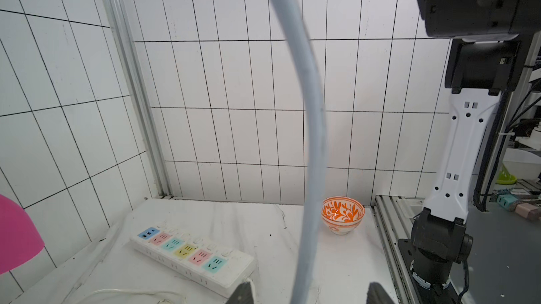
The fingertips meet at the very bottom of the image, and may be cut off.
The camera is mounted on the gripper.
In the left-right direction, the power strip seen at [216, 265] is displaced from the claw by 0.169 m to the left.
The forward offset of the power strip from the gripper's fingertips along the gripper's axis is 0.242 m.
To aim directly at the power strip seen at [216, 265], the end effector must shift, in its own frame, down.
